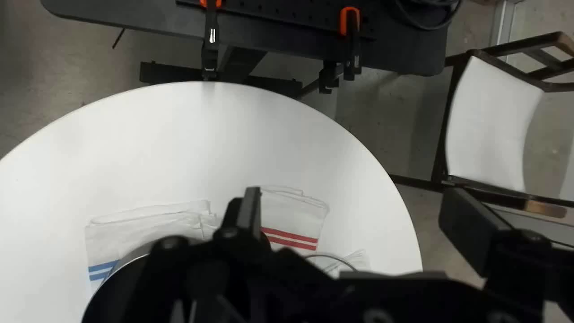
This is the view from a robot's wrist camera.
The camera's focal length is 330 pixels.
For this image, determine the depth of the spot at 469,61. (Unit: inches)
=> Around 47.7in.
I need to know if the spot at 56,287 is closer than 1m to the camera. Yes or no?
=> Yes.
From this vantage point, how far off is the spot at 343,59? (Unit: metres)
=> Around 0.524m.
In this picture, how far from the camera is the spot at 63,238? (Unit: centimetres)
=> Around 53.9cm.
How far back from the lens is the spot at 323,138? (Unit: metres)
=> Around 0.649m.
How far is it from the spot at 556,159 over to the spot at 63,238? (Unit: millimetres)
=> Around 2558mm.
